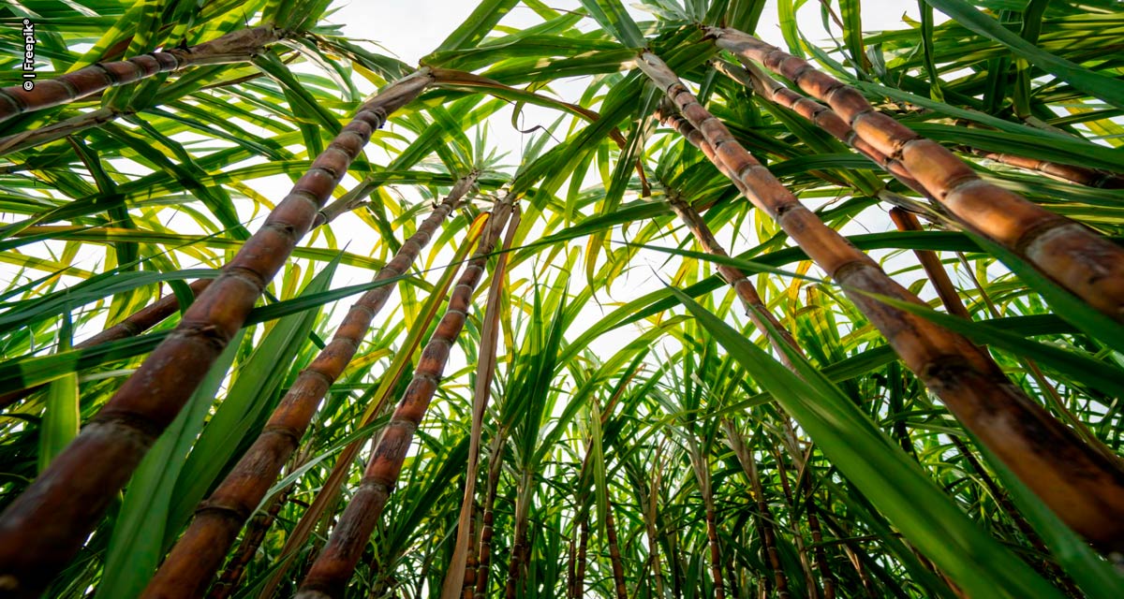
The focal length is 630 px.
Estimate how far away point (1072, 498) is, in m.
0.756
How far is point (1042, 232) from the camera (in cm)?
90.2
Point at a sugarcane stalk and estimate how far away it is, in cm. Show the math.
Position in the image: (398, 432)
Endpoints: (317, 598), (510, 197)
Apparent size = sqrt((510 - 317)**2 + (598 - 197)**2) = 445 px
Actual size ~ 97.7 cm
Distance = focal length * actual size / apparent size = 630 * 97.7 / 445 = 138.3 cm
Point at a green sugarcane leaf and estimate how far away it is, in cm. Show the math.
Position in the image: (242, 409)
Endpoints: (163, 542), (336, 258)
Apparent size = sqrt((336 - 163)**2 + (542 - 258)**2) = 333 px
Actual size ~ 67.5 cm
Distance = focal length * actual size / apparent size = 630 * 67.5 / 333 = 127.7 cm
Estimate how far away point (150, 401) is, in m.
0.916
